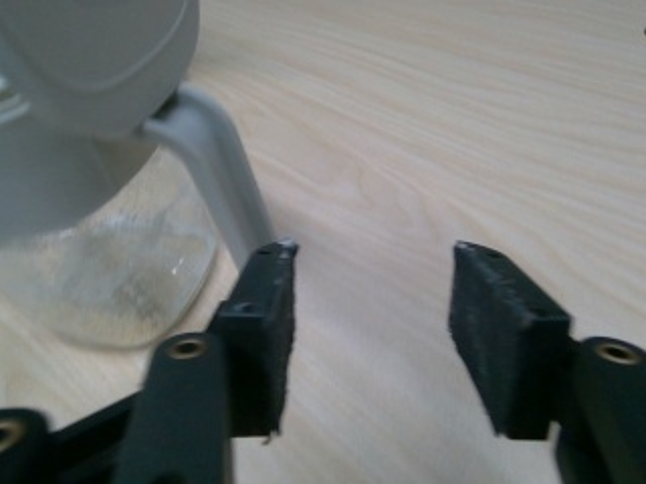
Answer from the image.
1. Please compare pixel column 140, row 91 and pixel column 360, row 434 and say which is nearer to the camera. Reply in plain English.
I'd say pixel column 140, row 91.
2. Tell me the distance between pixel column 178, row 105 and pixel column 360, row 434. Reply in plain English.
About 119mm, straight-line.
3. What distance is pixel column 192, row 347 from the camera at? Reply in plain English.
Its depth is about 70mm.
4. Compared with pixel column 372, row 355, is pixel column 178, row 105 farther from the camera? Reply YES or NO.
NO
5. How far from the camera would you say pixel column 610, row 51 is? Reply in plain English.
Looks like 309mm.
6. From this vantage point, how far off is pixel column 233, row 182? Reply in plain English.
Roughly 137mm from the viewpoint.
